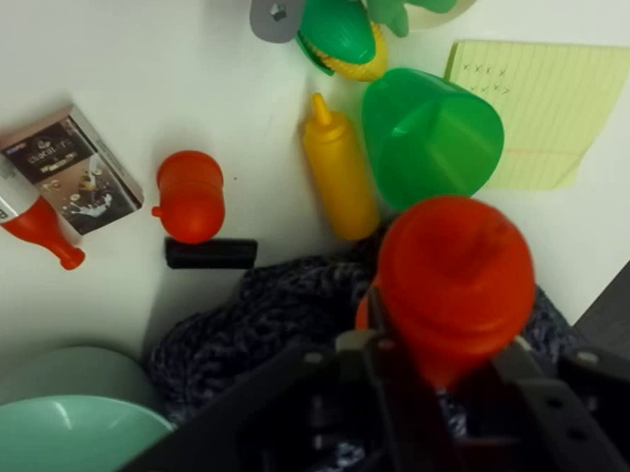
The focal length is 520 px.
Query: Estimate the red sauce bottle's real width, not how big it looks in the image. No need to be exact.
Result: I'd estimate 4 cm.
Query: Please tell me the depth of the red sauce bottle as seen from the camera. No need to be exact.
Result: The depth is 12 cm.
